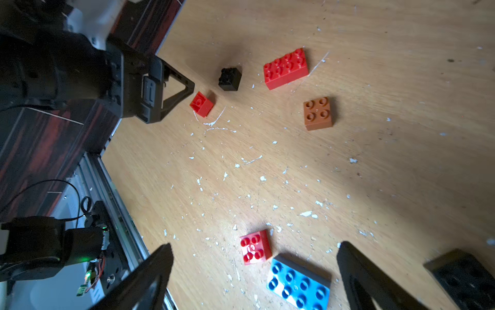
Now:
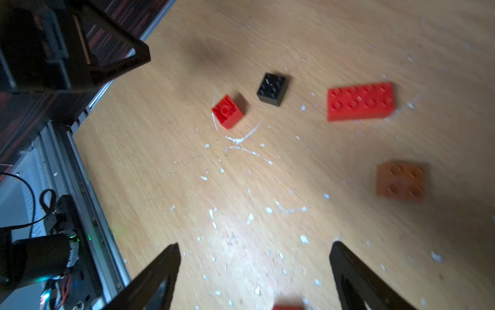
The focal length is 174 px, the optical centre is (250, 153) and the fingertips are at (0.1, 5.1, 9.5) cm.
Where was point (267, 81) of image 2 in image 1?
[223, 73]
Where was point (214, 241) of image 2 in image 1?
[202, 201]
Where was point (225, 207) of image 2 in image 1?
[207, 173]
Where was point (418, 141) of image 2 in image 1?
[331, 83]
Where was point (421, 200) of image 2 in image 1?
[329, 118]
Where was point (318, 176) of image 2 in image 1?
[267, 130]
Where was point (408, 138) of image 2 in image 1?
[324, 83]
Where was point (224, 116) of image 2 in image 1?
[198, 107]
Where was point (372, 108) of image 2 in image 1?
[292, 69]
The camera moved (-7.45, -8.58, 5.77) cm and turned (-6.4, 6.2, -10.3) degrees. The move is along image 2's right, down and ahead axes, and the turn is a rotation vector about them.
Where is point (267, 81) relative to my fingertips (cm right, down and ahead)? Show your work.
In image 1: (223, 73)
Lens distortion: small
With the camera's turn undone = (223, 73) rotated by (6.4, -6.2, 10.3) degrees = (219, 41)
Disparity in x = 219 - 267 = -48 px
Pixels from centre = 219 - 250 = -31 px
Depth = (focal length × move right - pixels from centre × move ahead) / disparity = (174 × (-7.45) - (-31) × 5.77) / (-48) = (-1296.3 - (-178.87)) / (-48) = -1117.43 / (-48) = 23.3 cm
Right of the camera ≈ 2.3 cm
Down from the camera ≈ -9.0 cm
Offset = (right, down, depth) - fingertips = (2.3, -9.0, 23.3) - (0.1, 5.1, 9.5) = (2.2, -14.1, 13.8) cm
Between the fingers? no
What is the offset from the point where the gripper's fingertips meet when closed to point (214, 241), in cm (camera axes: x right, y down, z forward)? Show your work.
In image 1: (202, 201)
Lens distortion: small
With the camera's turn undone = (202, 201) rotated by (6.4, -6.2, 10.3) degrees = (176, 171)
Disparity in y = 171 - 241 = -70 px
Pixels from centre = 171 - 153 = 18 px
Depth = (focal length × move down - pixels from centre × move ahead) / disparity = (174 × (-8.58) - 18 × 5.77) / (-70) = (-1492.92 - 103.86) / (-70) = -1596.78 / (-70) = 22.8 cm
Right of the camera ≈ -4.8 cm
Down from the camera ≈ 10.7 cm
Offset = (right, down, depth) - fingertips = (-4.8, 10.7, 22.8) - (0.1, 5.1, 9.5) = (-4.9, 5.6, 13.3) cm
Between the fingers? no
